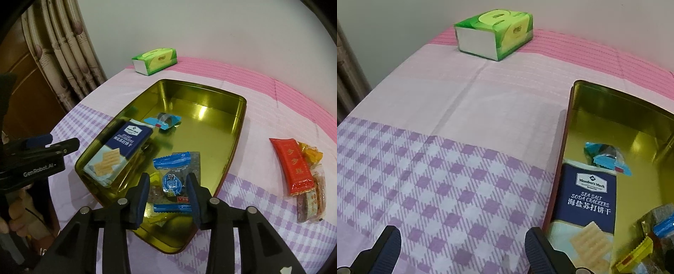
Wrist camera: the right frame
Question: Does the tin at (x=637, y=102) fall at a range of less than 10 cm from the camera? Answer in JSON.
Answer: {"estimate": false}

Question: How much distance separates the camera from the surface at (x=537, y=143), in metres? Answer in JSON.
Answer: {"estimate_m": 0.242}

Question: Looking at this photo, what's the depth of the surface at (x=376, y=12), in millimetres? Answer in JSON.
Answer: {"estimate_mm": 553}

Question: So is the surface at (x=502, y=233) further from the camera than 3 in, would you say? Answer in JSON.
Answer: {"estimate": true}

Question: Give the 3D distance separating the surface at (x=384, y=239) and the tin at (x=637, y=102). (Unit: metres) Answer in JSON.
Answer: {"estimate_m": 0.290}

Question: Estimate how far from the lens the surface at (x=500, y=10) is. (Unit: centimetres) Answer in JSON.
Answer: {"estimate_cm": 40.6}

